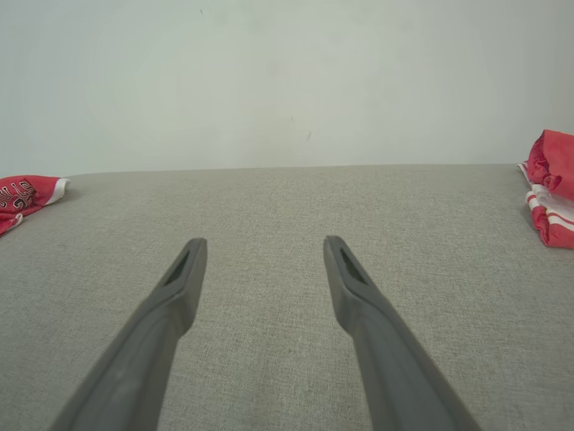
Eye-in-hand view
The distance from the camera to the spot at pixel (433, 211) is 300 millimetres.
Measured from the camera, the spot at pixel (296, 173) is 429 millimetres away.
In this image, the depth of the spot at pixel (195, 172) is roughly 480 millimetres.
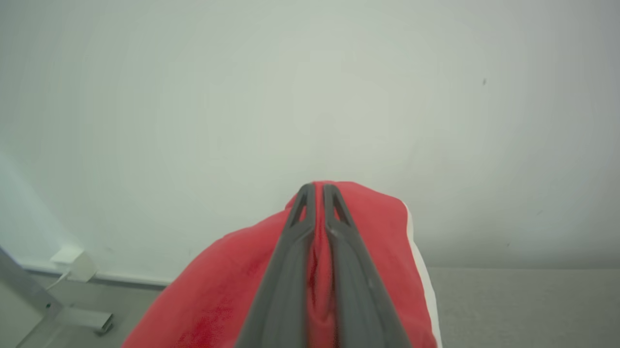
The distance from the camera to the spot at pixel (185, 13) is 337 millimetres.
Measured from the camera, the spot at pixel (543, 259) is 438 millimetres away.
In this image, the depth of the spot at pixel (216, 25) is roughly 339 millimetres.
